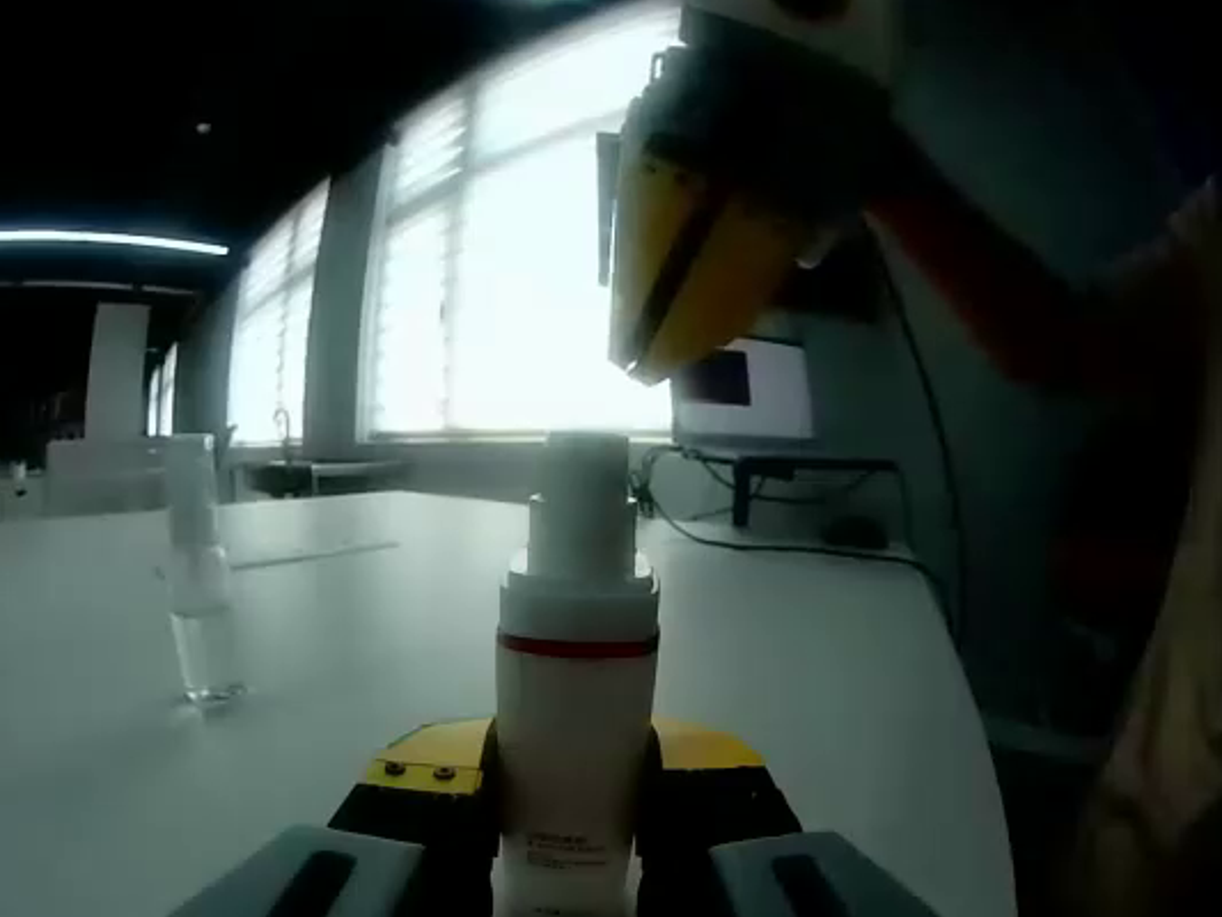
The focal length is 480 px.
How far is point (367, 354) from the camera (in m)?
2.166
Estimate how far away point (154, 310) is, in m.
3.334
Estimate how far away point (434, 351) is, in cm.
190.9
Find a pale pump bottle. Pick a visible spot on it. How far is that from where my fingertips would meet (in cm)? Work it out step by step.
Where the fingertips would meet: pixel (535, 707), depth ≈ 12.4 cm
Pale pump bottle: pixel (581, 597), depth ≈ 8.1 cm
Forward = object depth − fingertip depth = 8.1 − 12.4 = -4.3 cm
Right of the fingertips ≈ 0.9 cm
Down from the fingertips ≈ -3.8 cm
Straight-line distance = √(forward² + right² + down²) = √((-4.3)² + 0.9² + (-3.8)²) = 5.8 cm
